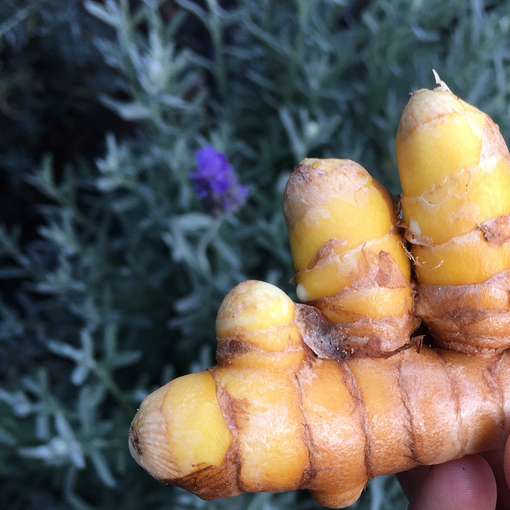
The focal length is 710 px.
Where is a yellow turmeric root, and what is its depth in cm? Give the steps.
Position in the image: (467, 228)
Edge pixels: (431, 91), (500, 349)
Span in pixels = sqrt((500 - 431)^2 + (349 - 91)^2) = 267 px
Actual span: about 5.3 cm
Depth = focal length * actual span / span in pixels = 710 * 5.3 / 267 = 14.1 cm
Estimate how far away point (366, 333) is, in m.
0.145
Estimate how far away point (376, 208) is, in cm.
14.4
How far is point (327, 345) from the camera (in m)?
0.148
